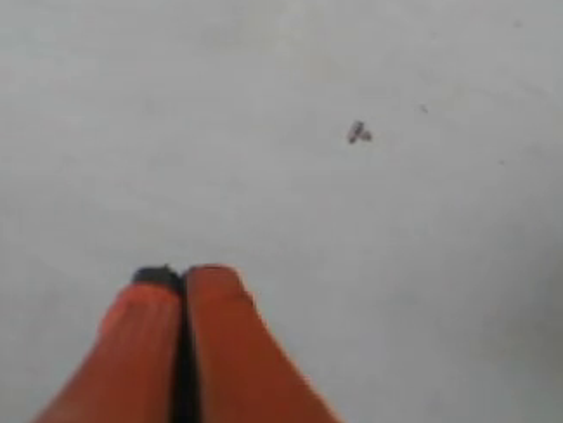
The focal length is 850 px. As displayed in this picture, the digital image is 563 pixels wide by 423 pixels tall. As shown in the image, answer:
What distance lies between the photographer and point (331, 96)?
174mm

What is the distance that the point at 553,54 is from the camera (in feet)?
0.56

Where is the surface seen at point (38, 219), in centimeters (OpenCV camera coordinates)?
(-5.3, 0.2, 18.5)

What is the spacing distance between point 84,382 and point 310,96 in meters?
0.10

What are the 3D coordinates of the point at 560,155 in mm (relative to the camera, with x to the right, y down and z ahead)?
(54, -11, 175)

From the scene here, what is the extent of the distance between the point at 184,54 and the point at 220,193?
30 millimetres

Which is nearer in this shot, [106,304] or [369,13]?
[369,13]

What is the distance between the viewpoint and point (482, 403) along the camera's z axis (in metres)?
0.19

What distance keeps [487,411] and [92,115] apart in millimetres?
103

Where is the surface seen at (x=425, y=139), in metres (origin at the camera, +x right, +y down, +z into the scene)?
(0.029, -0.015, 0.175)

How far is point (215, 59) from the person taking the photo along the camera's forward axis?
0.17 meters

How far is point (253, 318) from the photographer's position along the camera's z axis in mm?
103

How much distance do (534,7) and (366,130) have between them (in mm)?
39

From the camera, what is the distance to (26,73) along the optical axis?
17.6cm

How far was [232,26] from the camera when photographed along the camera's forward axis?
6.74 inches

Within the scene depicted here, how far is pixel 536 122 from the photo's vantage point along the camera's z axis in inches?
6.82

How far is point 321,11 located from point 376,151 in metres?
0.03

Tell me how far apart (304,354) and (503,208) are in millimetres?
52

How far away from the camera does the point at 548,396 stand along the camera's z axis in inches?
7.45
